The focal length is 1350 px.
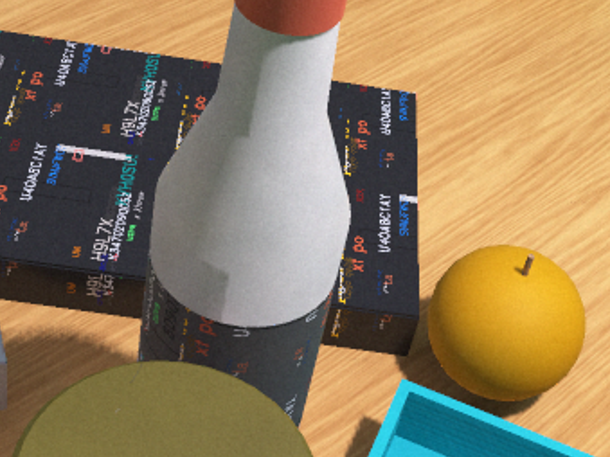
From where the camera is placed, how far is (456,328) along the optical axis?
1.703 ft

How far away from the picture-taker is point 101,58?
623mm

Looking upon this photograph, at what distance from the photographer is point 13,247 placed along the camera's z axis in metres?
0.534

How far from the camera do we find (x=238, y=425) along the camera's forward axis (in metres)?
0.361

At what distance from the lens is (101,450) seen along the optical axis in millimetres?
349

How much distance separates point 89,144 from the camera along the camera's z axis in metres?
0.582

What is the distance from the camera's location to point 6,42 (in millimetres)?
621

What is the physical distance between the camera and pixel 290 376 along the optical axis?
43.4cm

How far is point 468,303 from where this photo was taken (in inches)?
20.37
